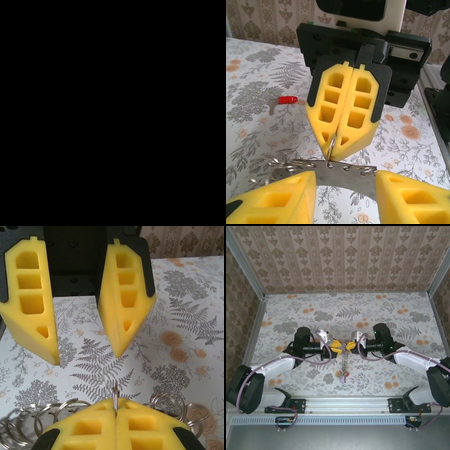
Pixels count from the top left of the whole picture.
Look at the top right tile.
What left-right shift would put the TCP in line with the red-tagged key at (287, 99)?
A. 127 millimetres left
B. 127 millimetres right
A. 127 millimetres left
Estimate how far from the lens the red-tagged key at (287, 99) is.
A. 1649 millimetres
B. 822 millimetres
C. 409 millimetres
C. 409 millimetres
